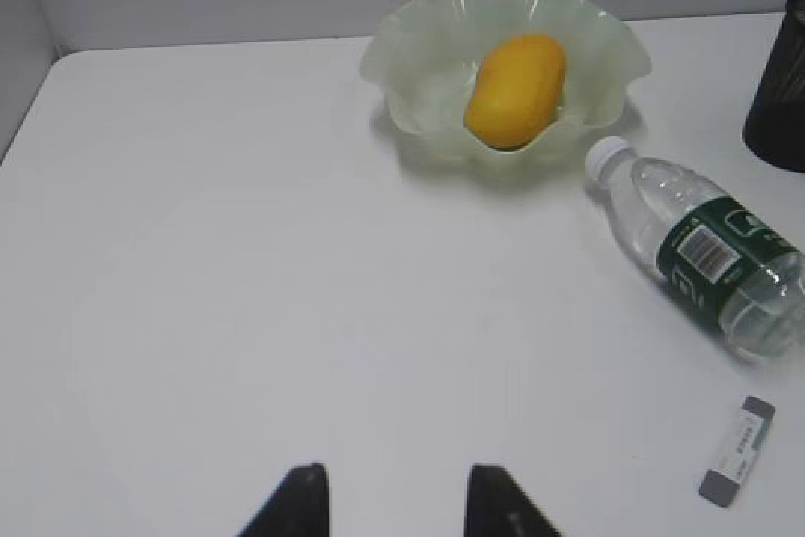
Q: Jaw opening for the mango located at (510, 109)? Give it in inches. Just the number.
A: 2.4
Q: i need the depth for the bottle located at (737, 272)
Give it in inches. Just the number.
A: 15.9
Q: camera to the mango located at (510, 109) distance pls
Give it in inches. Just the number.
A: 20.9
